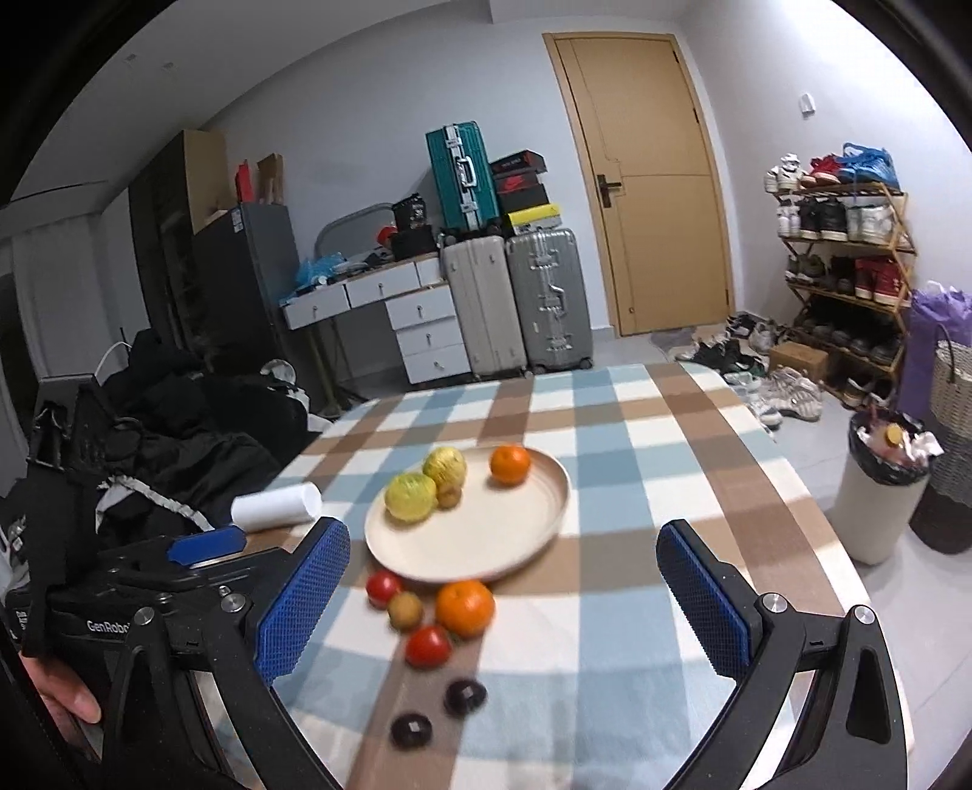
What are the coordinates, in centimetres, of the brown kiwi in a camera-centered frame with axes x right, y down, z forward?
(-7.4, 14.3, 25.0)

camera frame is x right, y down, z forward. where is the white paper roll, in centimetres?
(-27.9, 10.4, 39.2)

